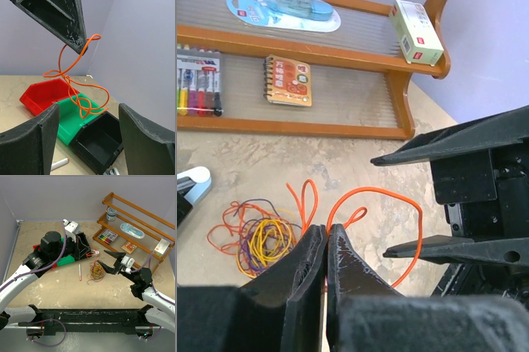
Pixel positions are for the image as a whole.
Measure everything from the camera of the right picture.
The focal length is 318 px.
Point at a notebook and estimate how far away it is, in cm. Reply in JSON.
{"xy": [287, 70], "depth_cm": 58.8}
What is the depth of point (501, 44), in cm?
62.9
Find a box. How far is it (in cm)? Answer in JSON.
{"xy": [415, 31], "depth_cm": 49.7}
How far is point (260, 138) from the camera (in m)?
0.539
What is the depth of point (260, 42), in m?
0.422
